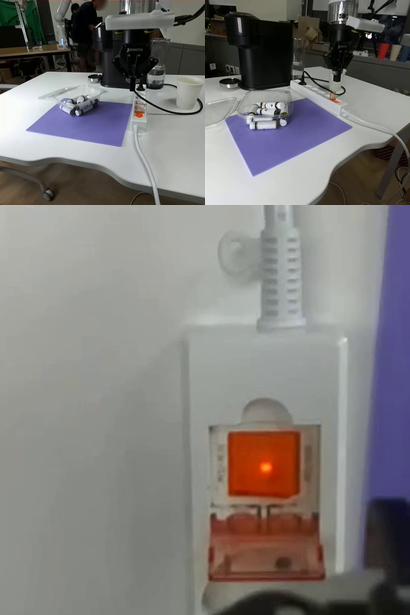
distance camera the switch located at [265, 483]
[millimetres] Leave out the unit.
253
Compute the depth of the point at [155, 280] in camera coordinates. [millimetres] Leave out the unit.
283
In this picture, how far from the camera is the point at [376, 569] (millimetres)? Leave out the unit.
146
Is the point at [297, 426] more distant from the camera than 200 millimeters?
Yes
